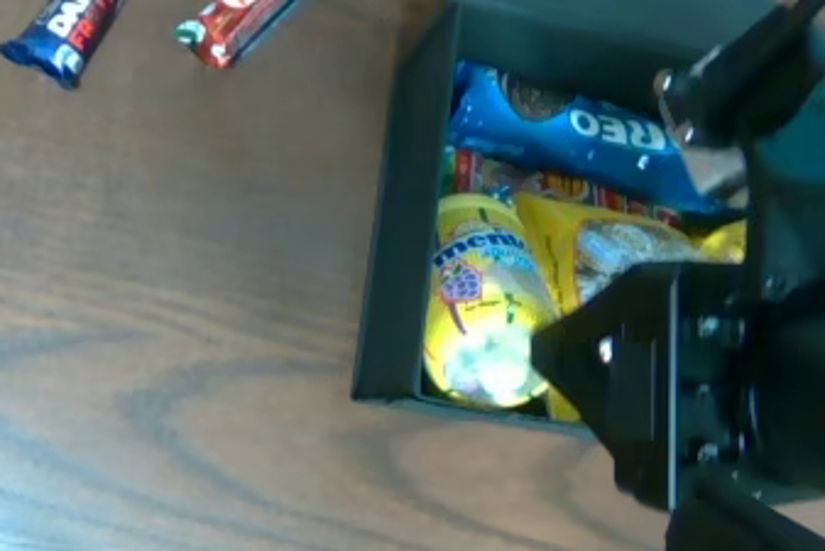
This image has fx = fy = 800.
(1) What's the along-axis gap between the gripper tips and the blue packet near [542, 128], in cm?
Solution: 30.4
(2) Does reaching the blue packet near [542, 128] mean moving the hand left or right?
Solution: right
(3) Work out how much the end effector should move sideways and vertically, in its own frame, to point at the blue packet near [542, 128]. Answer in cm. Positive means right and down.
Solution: (12.2, 5.2)
